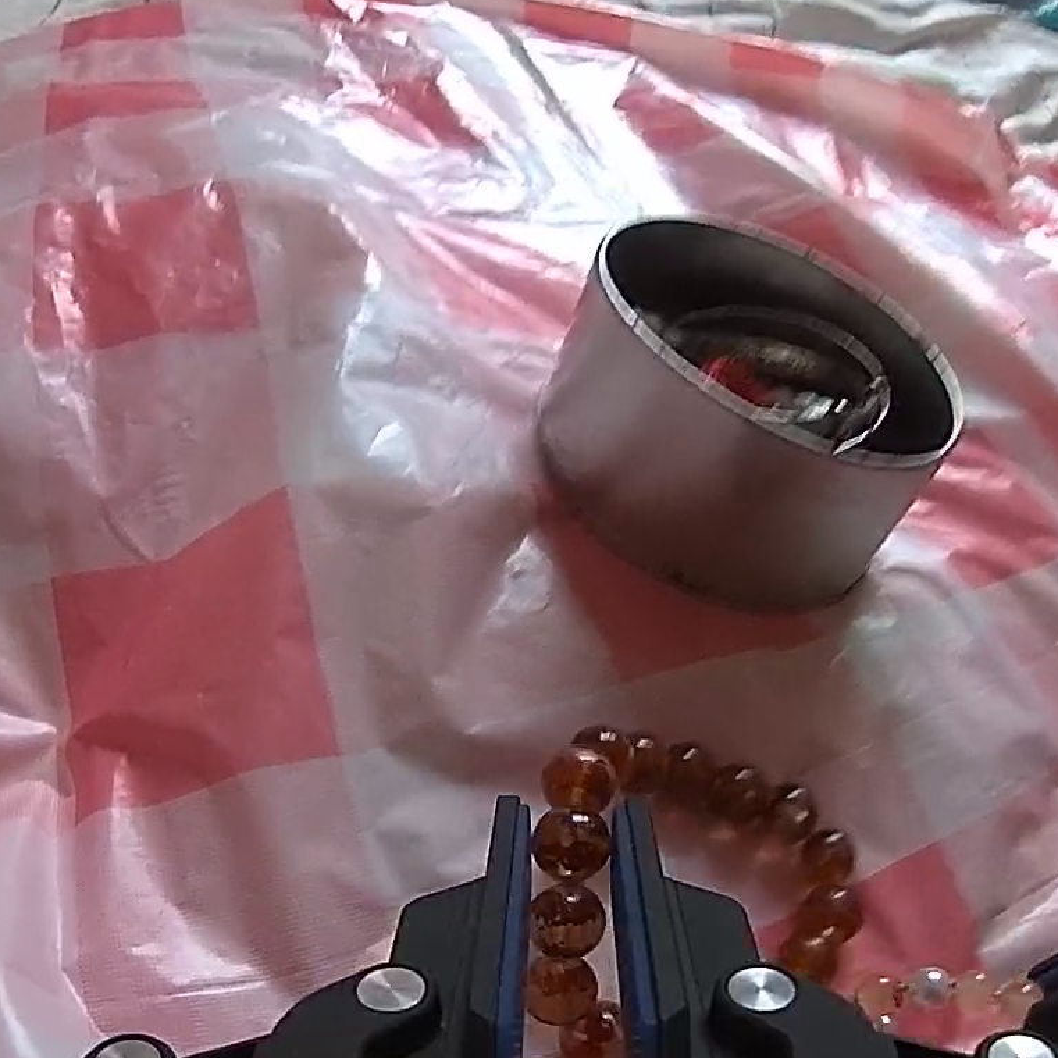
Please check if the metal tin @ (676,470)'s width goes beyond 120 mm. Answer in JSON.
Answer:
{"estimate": false}
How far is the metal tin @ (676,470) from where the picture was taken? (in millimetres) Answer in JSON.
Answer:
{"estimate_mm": 175}
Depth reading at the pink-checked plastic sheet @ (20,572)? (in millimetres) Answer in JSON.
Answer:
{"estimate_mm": 150}
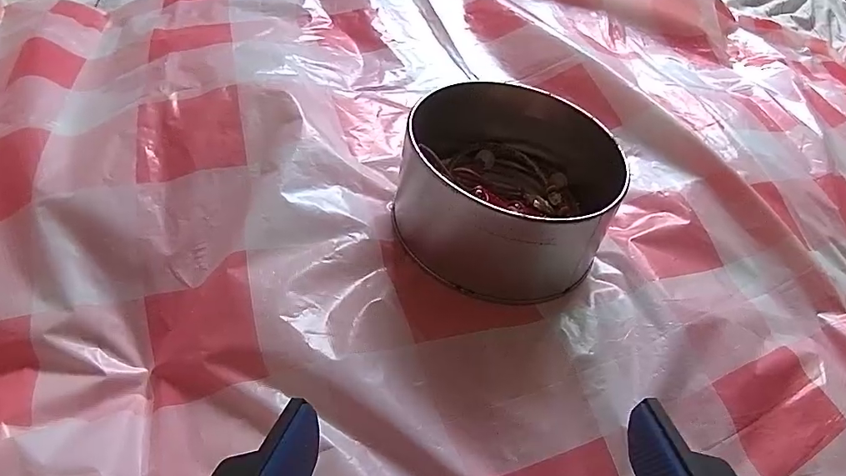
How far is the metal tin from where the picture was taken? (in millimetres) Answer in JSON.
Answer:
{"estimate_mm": 196}
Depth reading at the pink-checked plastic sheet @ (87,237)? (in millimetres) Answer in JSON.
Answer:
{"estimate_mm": 181}
